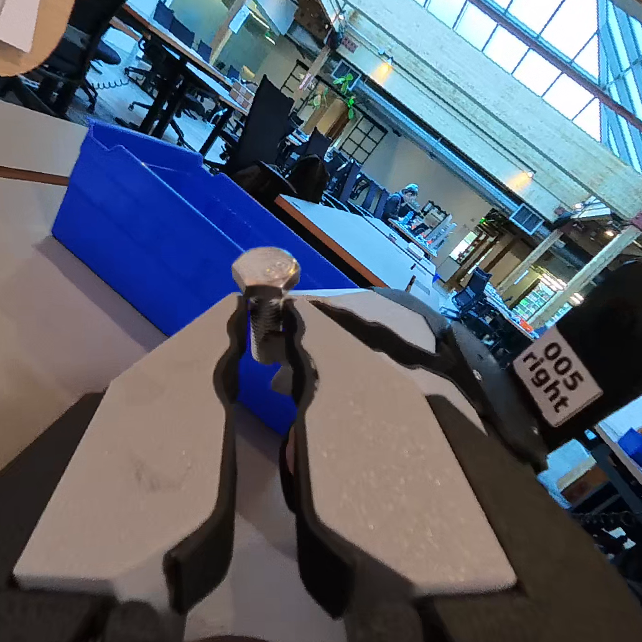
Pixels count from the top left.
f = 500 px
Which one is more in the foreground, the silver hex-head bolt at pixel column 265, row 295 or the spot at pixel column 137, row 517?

Out of the silver hex-head bolt at pixel column 265, row 295 and the spot at pixel column 137, row 517, closest to the camera is the spot at pixel column 137, row 517.

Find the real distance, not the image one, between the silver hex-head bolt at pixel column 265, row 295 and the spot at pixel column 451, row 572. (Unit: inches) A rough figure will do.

The straight-line distance between the silver hex-head bolt at pixel column 265, row 295 and the spot at pixel column 451, row 572 is 3 in.

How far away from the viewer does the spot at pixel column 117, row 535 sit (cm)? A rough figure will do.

Along the camera's viewing axis, the spot at pixel column 117, row 535 is 6 cm out.

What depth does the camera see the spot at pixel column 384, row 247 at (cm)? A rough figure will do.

The range from the camera to the spot at pixel column 384, row 247 is 285 cm.

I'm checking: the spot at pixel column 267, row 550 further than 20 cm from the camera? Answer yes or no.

Yes.

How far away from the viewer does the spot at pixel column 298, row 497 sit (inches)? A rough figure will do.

The z-distance from the camera to the spot at pixel column 298, row 497 is 3 in.

